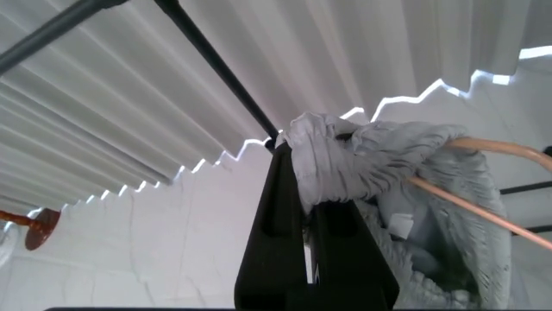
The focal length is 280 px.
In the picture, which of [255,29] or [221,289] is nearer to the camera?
[255,29]

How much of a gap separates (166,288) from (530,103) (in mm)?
1899

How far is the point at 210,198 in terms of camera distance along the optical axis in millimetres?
1652

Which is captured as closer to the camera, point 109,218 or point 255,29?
point 255,29

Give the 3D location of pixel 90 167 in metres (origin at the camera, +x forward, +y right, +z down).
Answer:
(1.781, -1.186, 0.069)

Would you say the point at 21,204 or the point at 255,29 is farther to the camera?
the point at 21,204

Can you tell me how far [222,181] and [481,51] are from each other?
1396 mm

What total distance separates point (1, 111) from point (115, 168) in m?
0.620

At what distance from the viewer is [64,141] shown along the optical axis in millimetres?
1561

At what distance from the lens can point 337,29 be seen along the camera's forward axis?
1.048m

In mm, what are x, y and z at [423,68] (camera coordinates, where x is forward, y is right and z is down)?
(1210, 647, -381)

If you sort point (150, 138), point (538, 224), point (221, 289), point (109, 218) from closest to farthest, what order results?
1. point (538, 224)
2. point (221, 289)
3. point (150, 138)
4. point (109, 218)

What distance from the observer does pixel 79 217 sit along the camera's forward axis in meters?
2.206

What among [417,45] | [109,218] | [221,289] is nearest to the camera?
[417,45]

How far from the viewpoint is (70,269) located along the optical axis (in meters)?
1.961

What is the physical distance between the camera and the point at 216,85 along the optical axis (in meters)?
1.302

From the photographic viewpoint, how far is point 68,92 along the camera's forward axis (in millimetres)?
1264

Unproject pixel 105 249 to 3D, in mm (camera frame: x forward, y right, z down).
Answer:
(1882, -1155, 632)

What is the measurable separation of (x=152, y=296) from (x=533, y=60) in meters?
2.153

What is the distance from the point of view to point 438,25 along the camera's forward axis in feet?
3.438

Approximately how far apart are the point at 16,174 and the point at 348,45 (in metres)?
2.198

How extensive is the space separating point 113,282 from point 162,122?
1065 millimetres

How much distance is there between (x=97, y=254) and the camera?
1.900 meters
